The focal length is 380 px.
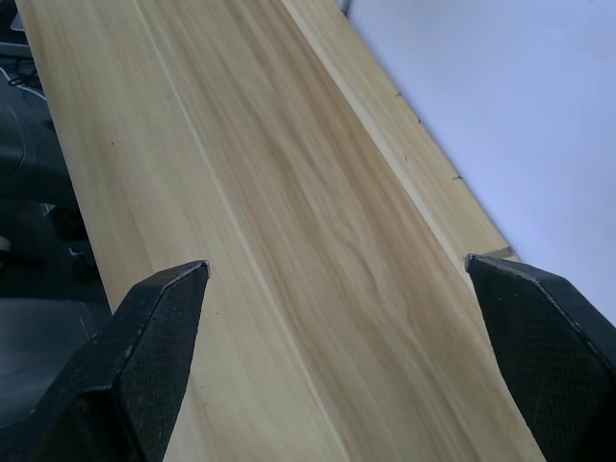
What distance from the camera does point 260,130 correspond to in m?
0.34

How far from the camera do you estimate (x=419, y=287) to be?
0.975 feet

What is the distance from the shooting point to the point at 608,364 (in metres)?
0.06

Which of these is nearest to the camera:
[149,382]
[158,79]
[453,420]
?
[149,382]

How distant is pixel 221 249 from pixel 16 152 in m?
0.29

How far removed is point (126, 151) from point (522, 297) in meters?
0.31

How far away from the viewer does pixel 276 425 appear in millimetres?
242

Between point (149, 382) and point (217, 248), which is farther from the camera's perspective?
point (217, 248)

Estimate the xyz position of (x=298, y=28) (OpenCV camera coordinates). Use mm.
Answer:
(-11, -216, 400)

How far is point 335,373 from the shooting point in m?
0.26

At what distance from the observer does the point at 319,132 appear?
0.35m

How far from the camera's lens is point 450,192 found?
34.4cm

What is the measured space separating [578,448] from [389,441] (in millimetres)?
216

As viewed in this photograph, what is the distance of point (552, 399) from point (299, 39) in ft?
1.32

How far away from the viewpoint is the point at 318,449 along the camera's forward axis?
0.792ft

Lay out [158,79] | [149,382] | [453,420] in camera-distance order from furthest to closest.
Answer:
[158,79] > [453,420] > [149,382]

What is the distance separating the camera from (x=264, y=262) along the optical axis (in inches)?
11.29

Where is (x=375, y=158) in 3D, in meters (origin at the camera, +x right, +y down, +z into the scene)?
(0.061, -0.065, 0.345)

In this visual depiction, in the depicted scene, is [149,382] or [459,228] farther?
[459,228]

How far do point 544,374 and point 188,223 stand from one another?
0.26 m

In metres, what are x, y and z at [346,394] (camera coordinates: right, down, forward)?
(0.026, 0.114, 0.258)

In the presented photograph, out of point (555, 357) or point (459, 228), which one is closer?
point (555, 357)

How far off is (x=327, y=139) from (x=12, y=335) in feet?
0.97
